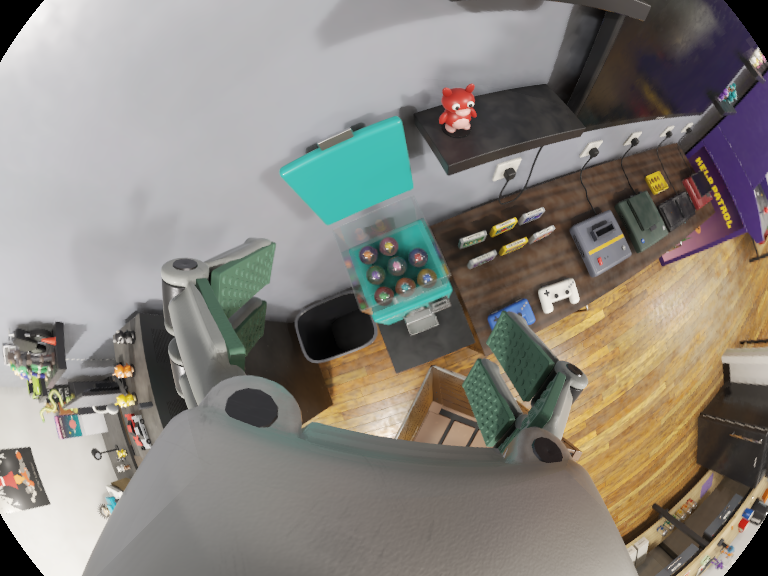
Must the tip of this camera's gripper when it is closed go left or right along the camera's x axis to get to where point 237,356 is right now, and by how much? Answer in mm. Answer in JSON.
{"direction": "left", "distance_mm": 27}

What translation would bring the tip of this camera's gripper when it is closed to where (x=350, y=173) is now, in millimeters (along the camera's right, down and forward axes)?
(-50, -196, 262)

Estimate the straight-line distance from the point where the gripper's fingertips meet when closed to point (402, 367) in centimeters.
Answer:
70.3

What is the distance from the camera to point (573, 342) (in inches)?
52.05

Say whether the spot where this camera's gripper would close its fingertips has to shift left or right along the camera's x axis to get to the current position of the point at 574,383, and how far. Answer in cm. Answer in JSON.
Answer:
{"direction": "right", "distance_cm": 7.0}

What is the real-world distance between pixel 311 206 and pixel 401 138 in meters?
0.189

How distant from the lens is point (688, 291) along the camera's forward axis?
1.140 m

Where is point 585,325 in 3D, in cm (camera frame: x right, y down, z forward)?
(124.2, 23.1, 132.1)

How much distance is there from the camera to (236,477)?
22mm

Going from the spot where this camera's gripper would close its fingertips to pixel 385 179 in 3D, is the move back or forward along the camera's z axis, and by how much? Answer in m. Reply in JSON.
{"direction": "forward", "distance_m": 0.308}

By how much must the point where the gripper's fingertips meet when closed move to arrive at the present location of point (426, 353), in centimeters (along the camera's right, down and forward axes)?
(13.0, 18.0, 65.8)

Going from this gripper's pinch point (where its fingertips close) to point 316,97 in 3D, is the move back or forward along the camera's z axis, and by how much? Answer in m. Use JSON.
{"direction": "forward", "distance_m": 0.171}

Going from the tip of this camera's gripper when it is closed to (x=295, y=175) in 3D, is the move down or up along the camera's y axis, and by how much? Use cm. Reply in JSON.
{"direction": "up", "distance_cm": 17.9}

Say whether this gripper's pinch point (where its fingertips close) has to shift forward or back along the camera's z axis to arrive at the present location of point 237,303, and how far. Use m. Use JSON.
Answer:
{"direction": "back", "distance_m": 0.041}

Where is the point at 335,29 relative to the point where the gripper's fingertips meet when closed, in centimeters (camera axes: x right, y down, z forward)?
(-5.5, -31.8, 7.7)

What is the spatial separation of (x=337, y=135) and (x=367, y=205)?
190 mm

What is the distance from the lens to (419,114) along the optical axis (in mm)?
386

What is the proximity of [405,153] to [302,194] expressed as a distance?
0.175 m

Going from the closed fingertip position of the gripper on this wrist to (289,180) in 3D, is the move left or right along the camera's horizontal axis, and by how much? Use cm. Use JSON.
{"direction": "left", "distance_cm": 13.5}

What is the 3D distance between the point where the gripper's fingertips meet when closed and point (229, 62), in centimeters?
33.1
